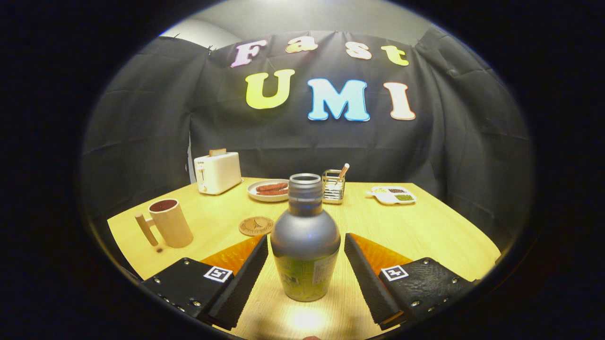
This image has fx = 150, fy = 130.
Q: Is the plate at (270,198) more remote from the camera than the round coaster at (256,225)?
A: yep
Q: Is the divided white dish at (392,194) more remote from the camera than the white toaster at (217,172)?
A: nope
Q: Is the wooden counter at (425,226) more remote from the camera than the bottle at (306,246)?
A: yep
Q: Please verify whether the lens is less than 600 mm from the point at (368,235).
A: yep
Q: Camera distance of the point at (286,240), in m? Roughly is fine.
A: 0.10 m
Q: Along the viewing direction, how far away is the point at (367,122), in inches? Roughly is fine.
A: 27 in
